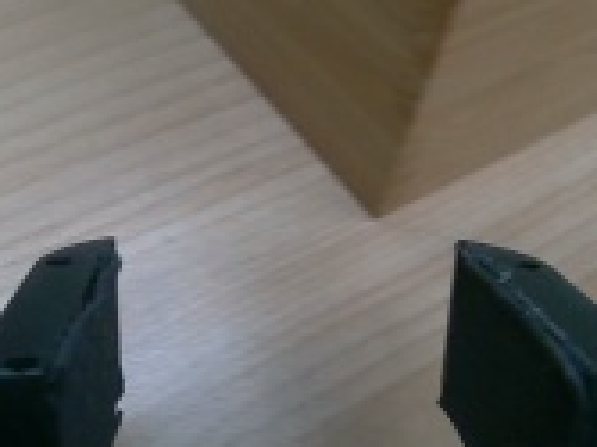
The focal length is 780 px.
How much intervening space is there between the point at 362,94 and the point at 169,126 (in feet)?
0.13

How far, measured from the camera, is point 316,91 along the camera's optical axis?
14.5 centimetres

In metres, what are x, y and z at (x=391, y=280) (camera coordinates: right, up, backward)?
(0.015, -0.010, -0.136)

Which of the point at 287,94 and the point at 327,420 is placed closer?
the point at 327,420

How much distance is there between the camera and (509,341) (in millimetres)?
83

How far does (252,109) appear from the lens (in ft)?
0.51

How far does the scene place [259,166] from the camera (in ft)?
0.48

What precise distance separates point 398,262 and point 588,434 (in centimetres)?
7.0

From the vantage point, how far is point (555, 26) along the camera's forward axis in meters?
0.13

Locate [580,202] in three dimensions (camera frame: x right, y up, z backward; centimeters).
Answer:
(5.3, 0.4, -15.5)

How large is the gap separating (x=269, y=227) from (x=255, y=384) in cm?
3.1

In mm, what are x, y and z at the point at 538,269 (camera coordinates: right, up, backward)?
(26, -5, -90)

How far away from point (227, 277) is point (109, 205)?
2.5 centimetres

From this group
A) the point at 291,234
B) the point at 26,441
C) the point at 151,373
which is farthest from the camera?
the point at 291,234

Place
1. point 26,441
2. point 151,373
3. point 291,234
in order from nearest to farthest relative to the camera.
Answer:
1. point 26,441
2. point 151,373
3. point 291,234

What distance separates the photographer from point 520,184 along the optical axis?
15.6 centimetres

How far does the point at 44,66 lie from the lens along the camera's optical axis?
154 mm

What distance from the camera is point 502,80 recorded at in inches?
5.33

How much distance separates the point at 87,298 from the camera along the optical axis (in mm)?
81

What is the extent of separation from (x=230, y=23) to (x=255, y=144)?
0.03m

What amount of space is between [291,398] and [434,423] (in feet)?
0.07

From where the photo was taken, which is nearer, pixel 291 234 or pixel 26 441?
pixel 26 441
